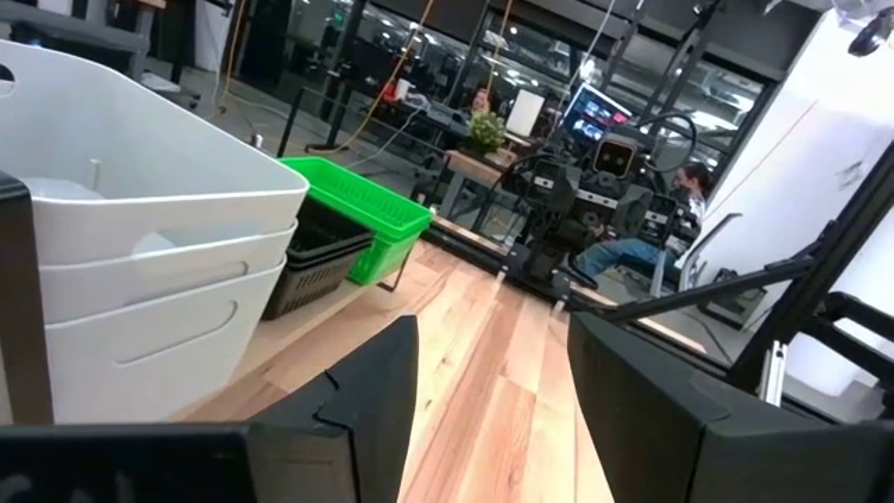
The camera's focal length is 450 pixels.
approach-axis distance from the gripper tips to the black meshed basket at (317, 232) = 30.2 centimeters
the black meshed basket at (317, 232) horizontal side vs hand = left
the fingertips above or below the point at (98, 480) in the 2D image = above
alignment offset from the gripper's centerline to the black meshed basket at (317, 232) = 13.4 centimeters left, 6.6 centimeters down
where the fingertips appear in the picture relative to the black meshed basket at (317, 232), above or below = below
